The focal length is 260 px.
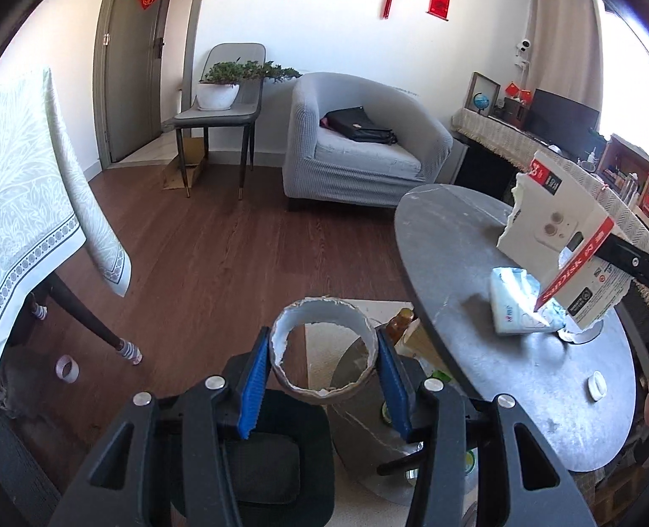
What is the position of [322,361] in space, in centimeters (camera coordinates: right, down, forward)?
(-0.6, 26.8, 67.6)

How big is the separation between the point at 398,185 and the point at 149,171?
1.577 m

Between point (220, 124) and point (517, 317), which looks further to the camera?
point (220, 124)

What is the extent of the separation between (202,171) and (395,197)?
3.823ft

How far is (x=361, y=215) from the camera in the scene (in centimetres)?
128.9

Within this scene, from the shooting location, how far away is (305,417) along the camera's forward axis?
1.178 feet

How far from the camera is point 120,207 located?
3.458ft

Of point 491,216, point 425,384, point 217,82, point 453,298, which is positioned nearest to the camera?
point 425,384

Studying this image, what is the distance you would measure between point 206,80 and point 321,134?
2.058 feet

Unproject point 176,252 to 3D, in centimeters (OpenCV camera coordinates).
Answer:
(-57.4, -4.3, 88.3)

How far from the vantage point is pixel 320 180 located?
1040 millimetres

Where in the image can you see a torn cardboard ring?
(323, 362)

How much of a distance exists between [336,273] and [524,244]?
81.6cm

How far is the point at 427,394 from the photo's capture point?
7.0cm

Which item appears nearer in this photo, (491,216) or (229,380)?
(229,380)

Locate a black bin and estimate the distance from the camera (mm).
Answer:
(258, 465), 431 mm

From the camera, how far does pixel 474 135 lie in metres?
1.254

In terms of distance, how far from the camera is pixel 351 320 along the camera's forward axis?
12.3cm

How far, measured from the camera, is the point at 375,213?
133.8 cm
